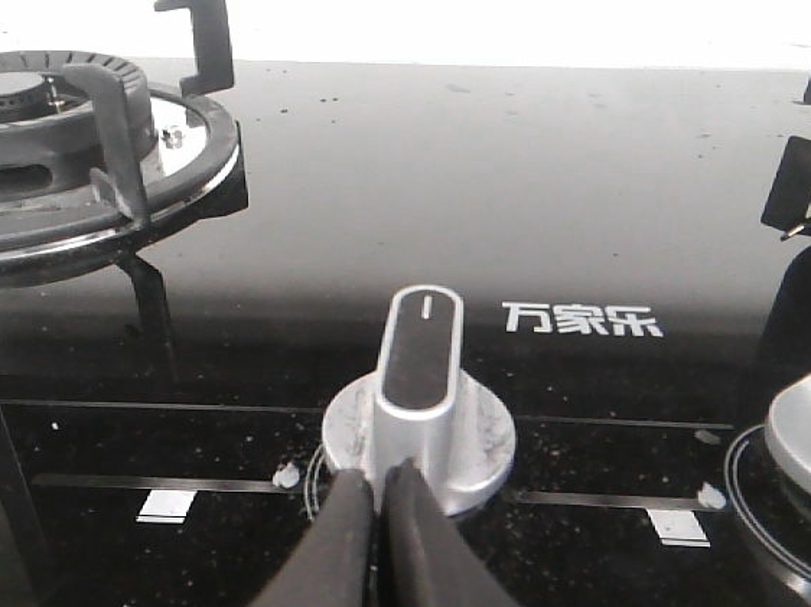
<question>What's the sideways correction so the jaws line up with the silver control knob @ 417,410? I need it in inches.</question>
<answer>Right: 0.3 inches</answer>
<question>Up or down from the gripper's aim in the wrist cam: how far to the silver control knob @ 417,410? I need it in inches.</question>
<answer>Up: 0.5 inches</answer>
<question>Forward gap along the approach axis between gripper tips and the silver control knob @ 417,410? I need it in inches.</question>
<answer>0.6 inches</answer>
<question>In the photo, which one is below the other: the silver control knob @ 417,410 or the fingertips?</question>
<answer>The fingertips</answer>
